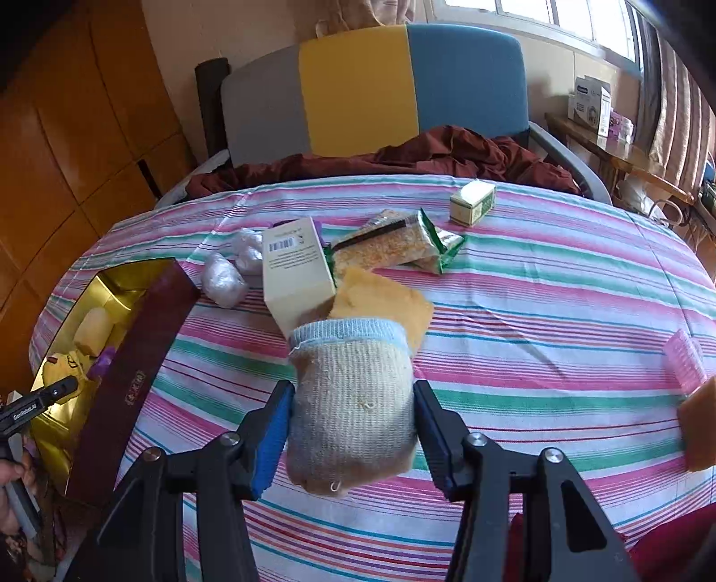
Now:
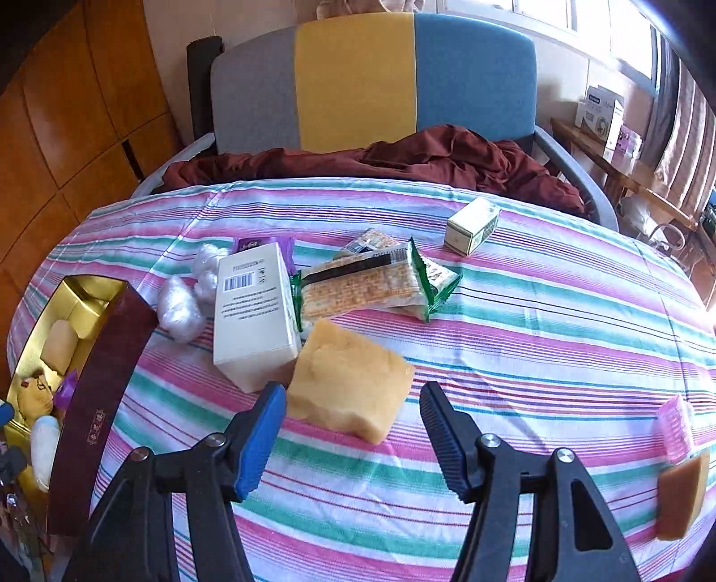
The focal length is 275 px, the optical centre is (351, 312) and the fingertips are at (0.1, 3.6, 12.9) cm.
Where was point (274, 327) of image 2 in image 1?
[315, 270]
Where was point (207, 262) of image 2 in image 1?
[247, 239]
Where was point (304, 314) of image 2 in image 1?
[336, 272]
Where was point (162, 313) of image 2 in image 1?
[208, 280]
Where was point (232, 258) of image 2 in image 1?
[272, 230]
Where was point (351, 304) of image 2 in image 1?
[376, 259]
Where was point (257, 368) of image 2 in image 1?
[301, 306]
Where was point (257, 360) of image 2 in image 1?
[302, 295]
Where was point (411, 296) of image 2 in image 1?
[425, 248]
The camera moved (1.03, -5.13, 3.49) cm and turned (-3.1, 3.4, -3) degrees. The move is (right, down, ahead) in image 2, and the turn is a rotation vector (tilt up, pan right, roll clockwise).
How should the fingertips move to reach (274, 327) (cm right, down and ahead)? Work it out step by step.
Match in image 1: (315, 270)
Lens distortion: small
Without the rotation = (315, 270) rotated by (3.1, -3.4, 3) degrees = (301, 252)
Parallax in y = 252 - 327 = -75 px
Pixels from centre = 252 - 312 = -60 px
Depth = (focal length * move down - pixels from centre * move ahead) / parallax = (275 * (-5.13) - (-60) * 3.49) / (-75) = (-1410.75 - (-209.4)) / (-75) = -1201.35 / (-75) = 16.0 cm
Right of the camera = (x - centre x) * depth / focal length = (274 - 351) * 16.0 / 275 = -4.5 cm
Down from the camera = (y - centre y) * depth / focal length = (327 - 312) * 16.0 / 275 = 0.9 cm
From the fingertips = (right, down, depth) - fingertips = (-4.5, 0.9, 16.0) - (0.1, 3.6, 12.9) = (-4.6, -2.7, 3.1) cm
If I closed now, would that point be between the fingertips? no
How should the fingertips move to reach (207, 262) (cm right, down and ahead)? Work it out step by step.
Match in image 1: (247, 239)
Lens distortion: large, but it has little effect on this depth
Without the rotation = (247, 239) rotated by (3.1, -3.4, 3) degrees = (231, 215)
Parallax in y = 215 - 262 = -47 px
Pixels from centre = 215 - 312 = -97 px
Depth = (focal length * move down - pixels from centre * move ahead) / parallax = (275 * (-5.13) - (-97) * 3.49) / (-47) = (-1410.75 - (-338.53)) / (-47) = -1072.22 / (-47) = 22.8 cm
Right of the camera ~ -13.4 cm
Down from the camera ~ -4.6 cm
From the fingertips = (right, down, depth) - fingertips = (-13.4, -4.6, 22.8) - (0.1, 3.6, 12.9) = (-13.5, -8.2, 9.9) cm
If I closed now, would that point be between the fingertips? no
